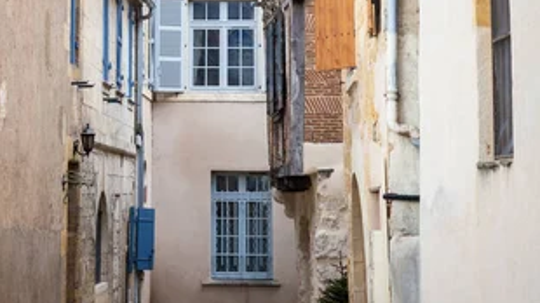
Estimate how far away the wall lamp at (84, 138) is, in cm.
1709.4
